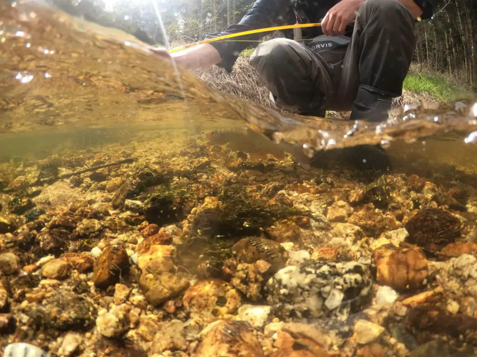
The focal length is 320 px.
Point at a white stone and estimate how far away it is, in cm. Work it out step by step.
Location: (255, 314)
Endpoints: (238, 313), (269, 315)
Span in the image = √((269 − 238)² + (315 − 313)²) = 31 px
Real span ≈ 3.4 cm
Distance = focal length × real span ÷ span in the image = 320 × 3.4 ÷ 31 = 35.1 cm
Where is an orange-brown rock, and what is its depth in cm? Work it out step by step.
Location: (211, 299)
Endpoints: (182, 300), (240, 297)
Span in the image = √((240 − 182)² + (300 − 297)²) = 58 px
Real span ≈ 6.6 cm
Distance = focal length × real span ÷ span in the image = 320 × 6.6 ÷ 58 = 36.4 cm
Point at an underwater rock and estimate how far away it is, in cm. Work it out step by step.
Location: (319, 290)
Endpoints: (267, 296), (372, 284)
Span in the image = √((372 − 267)² + (296 − 284)²) = 106 px
Real span ≈ 11.7 cm
Distance = focal length × real span ÷ span in the image = 320 × 11.7 ÷ 106 = 35.3 cm
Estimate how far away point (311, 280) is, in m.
0.360
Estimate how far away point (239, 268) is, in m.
0.395
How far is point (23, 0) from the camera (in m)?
0.447
